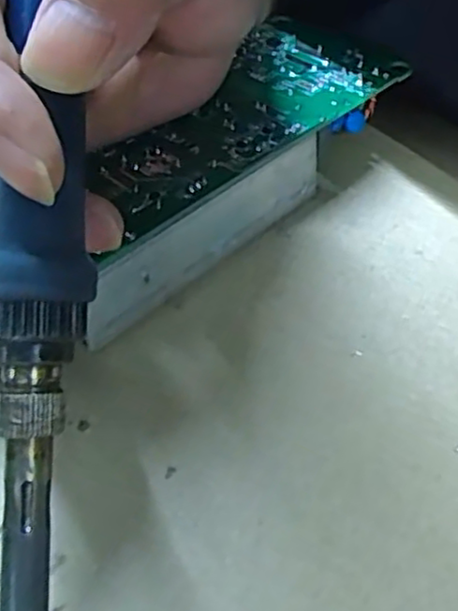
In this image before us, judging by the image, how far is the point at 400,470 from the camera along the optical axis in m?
0.164

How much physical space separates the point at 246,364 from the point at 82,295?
6.4 cm

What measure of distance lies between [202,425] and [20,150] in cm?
8.5

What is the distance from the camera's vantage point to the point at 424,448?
16.7cm

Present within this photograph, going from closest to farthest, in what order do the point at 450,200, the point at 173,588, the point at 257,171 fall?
the point at 173,588, the point at 257,171, the point at 450,200

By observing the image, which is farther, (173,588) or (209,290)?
(209,290)

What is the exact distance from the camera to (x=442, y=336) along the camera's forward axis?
188 mm

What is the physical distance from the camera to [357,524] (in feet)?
0.514

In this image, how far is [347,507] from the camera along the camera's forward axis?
0.159 meters

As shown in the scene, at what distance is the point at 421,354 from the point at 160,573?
8.3cm

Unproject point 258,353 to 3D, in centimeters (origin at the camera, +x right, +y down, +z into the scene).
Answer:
(0.8, 1.2, 18.6)

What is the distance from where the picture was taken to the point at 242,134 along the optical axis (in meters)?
0.206

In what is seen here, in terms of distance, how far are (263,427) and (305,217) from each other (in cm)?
7.9

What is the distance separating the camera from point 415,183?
0.749 feet

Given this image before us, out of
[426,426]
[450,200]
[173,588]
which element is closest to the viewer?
[173,588]

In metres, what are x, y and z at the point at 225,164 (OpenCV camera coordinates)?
(-0.001, -0.041, 0.198)

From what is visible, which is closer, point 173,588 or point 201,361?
point 173,588

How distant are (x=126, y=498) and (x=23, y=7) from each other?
10.7 centimetres

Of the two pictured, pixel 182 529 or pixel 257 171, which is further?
pixel 257 171

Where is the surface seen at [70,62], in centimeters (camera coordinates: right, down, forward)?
(-2.9, -4.4, 12.3)

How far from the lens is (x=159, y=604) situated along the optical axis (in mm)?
147

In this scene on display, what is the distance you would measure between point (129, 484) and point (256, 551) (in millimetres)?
32

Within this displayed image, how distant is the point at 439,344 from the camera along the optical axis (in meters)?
0.187
